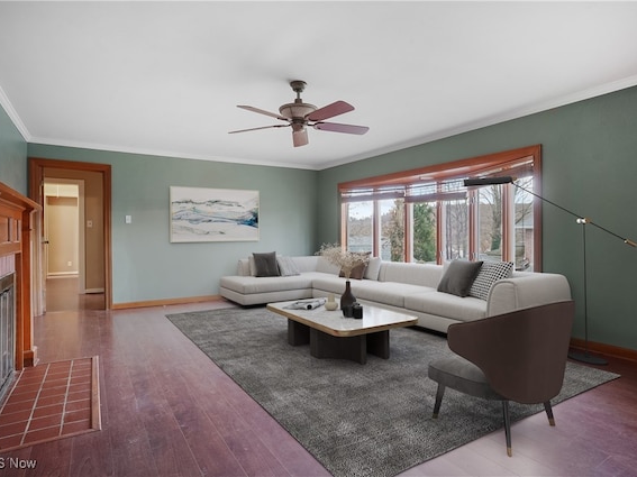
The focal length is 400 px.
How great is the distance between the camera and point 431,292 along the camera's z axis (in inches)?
185

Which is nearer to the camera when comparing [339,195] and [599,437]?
[599,437]

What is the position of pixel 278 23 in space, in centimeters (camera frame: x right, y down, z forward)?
(-25, -137, 254)

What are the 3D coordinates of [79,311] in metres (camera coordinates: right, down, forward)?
(-3.55, 1.09, 6.07)

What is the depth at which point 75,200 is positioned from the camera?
11.0 m

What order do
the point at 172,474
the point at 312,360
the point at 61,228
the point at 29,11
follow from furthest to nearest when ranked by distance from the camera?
the point at 61,228
the point at 312,360
the point at 29,11
the point at 172,474

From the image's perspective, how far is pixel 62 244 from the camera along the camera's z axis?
10811 mm

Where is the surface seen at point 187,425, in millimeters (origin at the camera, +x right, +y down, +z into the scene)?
(-770, 1104, 2378)

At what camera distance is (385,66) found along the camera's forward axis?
10.5 ft

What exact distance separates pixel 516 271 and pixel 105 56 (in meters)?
4.52

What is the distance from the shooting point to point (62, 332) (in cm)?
476

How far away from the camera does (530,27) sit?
2.55 meters

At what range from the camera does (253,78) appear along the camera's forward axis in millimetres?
3429

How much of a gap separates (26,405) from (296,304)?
2.32 meters

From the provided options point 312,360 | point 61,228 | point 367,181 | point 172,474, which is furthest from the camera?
point 61,228

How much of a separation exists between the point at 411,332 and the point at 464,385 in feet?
7.44

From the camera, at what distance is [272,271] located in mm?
6514

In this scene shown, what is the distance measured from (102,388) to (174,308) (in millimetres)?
3293

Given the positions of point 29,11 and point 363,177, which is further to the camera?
point 363,177

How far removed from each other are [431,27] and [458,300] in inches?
105

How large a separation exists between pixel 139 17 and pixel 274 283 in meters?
4.17

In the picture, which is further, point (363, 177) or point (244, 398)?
point (363, 177)

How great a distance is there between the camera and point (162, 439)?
2226 millimetres
